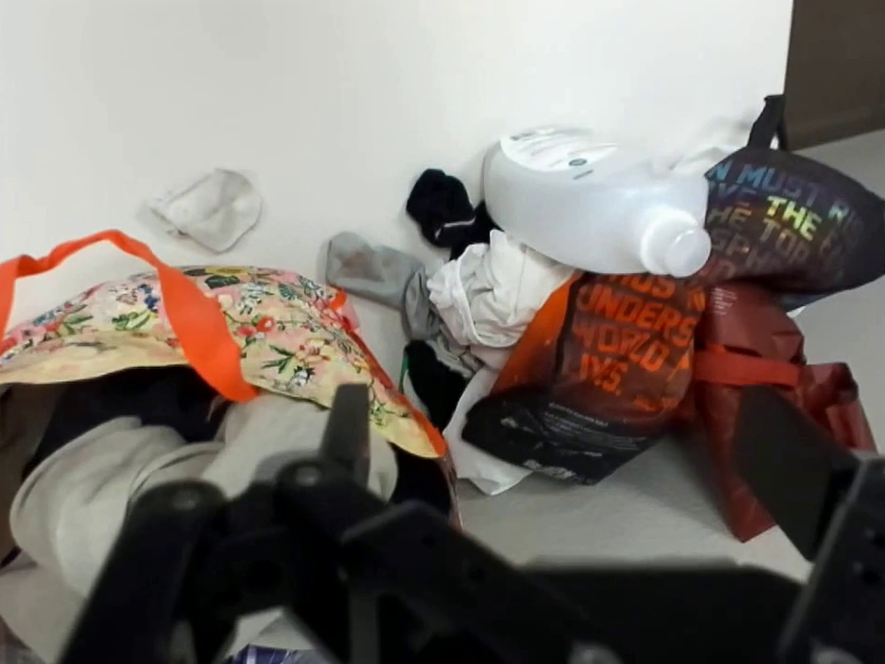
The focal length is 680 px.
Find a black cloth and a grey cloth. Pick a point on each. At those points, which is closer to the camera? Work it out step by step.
Black cloth: at (440, 385), depth ≈ 82.8 cm
Grey cloth: at (124, 457), depth ≈ 43.9 cm
Compare the depths: 43.9 < 82.8
Answer: grey cloth
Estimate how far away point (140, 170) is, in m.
0.68
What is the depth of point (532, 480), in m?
0.87
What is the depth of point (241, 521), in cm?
11.2
